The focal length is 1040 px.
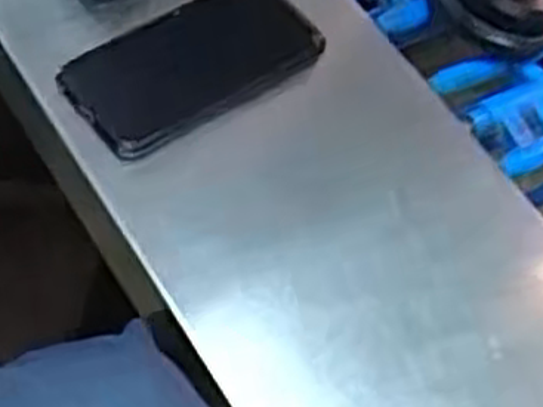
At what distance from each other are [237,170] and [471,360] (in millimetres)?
173

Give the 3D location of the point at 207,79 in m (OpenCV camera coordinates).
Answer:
(-0.040, -0.078, 0.653)

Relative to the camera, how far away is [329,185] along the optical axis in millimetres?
632

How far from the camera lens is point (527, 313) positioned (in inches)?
23.63

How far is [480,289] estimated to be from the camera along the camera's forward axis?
0.606 metres

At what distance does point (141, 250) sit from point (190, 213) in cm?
3.6

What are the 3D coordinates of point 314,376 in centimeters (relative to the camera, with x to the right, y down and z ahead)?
(2.3, 9.3, 55.8)

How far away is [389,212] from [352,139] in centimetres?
5.4

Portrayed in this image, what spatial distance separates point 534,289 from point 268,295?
0.153m

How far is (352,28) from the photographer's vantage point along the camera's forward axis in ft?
2.269

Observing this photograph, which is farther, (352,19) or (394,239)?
(352,19)

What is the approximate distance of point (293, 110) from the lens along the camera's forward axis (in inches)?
25.83

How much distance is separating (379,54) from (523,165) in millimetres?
131

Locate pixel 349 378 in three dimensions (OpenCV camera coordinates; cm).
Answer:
(4.2, 9.4, 56.1)

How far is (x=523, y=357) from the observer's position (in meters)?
0.583

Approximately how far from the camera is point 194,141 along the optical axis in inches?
24.88

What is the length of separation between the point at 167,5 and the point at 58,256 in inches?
31.62

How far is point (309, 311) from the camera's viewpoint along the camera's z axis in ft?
1.910

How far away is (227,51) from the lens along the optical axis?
2.182 feet
